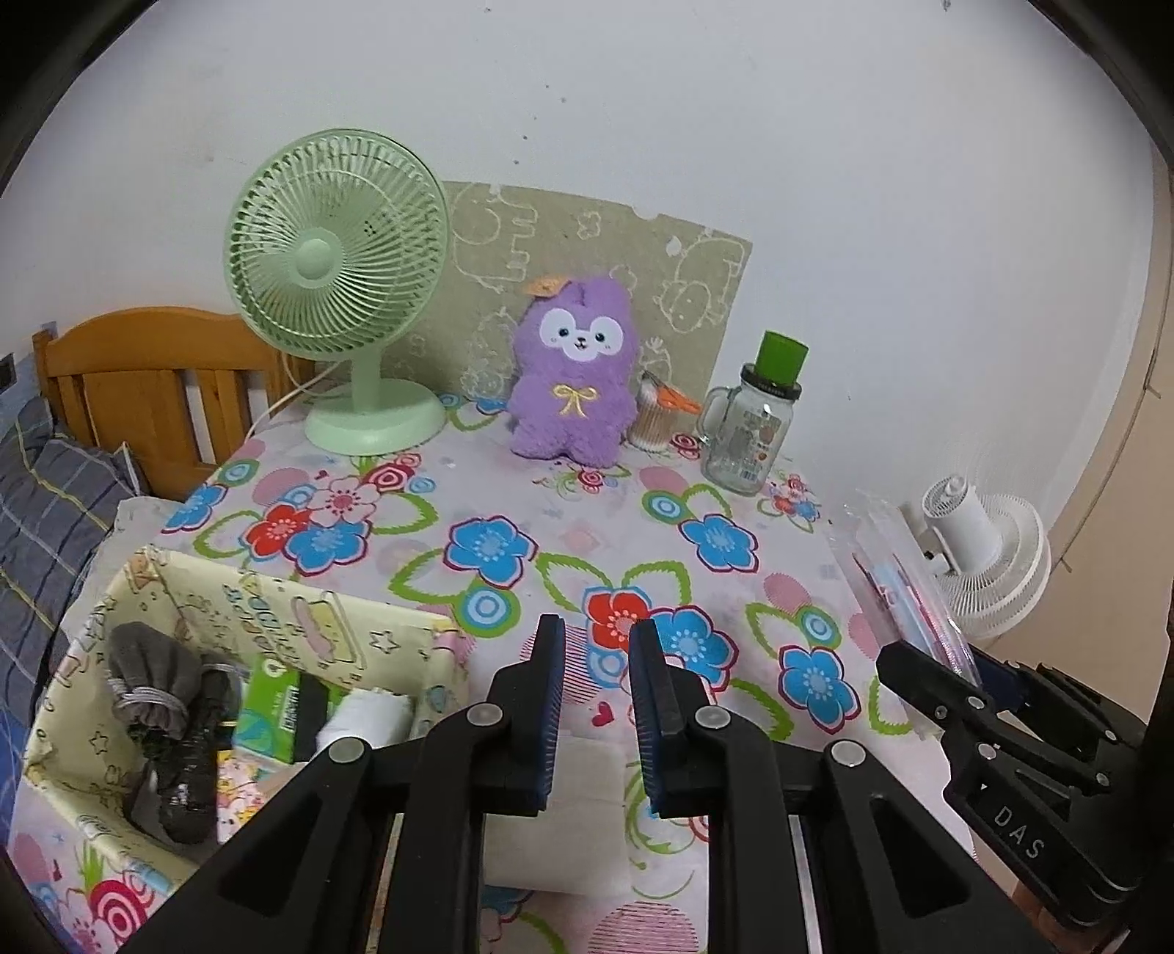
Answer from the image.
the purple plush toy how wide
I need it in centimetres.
That'd be about 12.2 centimeters.

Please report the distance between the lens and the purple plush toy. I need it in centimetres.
Roughly 45.3 centimeters.

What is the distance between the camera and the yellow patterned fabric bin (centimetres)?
Approximately 17.8 centimeters.

